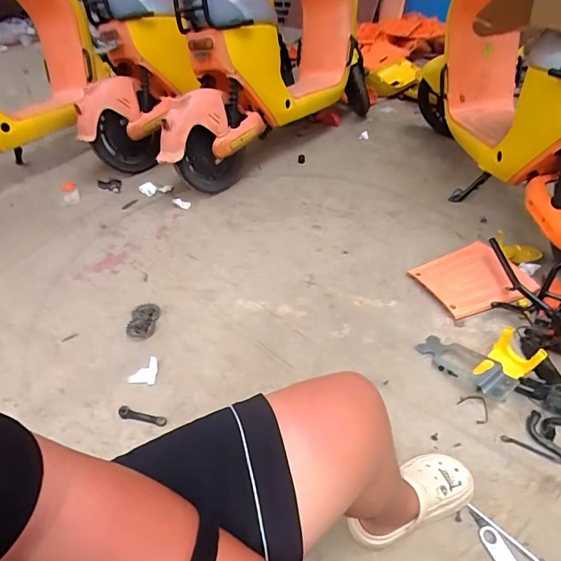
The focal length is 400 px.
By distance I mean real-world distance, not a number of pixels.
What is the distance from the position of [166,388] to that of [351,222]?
3.086ft

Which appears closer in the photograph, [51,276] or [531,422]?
[531,422]

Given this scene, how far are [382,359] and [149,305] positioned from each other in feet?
2.35

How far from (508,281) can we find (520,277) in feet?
0.42

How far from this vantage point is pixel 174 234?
60.83 inches

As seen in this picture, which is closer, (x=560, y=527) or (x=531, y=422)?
(x=560, y=527)

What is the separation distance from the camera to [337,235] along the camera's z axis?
1514mm

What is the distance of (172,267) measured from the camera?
4.512 feet

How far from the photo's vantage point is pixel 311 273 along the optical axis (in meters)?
1.36

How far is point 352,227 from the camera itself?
5.104 ft

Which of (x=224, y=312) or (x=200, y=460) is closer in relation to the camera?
(x=200, y=460)

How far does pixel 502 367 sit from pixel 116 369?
103.1 centimetres

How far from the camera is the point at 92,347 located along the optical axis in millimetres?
1168

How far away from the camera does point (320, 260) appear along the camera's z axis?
140.8cm

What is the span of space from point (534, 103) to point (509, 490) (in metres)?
1.12

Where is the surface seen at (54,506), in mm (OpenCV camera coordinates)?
(-154, 154, 270)

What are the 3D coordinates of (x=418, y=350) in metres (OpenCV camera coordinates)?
(0.392, 0.199, 1.127)

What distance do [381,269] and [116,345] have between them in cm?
88.4

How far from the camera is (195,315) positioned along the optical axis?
1.24m

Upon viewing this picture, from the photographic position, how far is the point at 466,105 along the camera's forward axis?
1736mm

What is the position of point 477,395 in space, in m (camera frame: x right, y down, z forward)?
(0.505, 0.295, 1.016)

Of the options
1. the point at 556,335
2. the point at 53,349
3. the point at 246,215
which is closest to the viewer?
the point at 556,335

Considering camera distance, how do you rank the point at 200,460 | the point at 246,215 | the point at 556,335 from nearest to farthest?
the point at 200,460, the point at 556,335, the point at 246,215
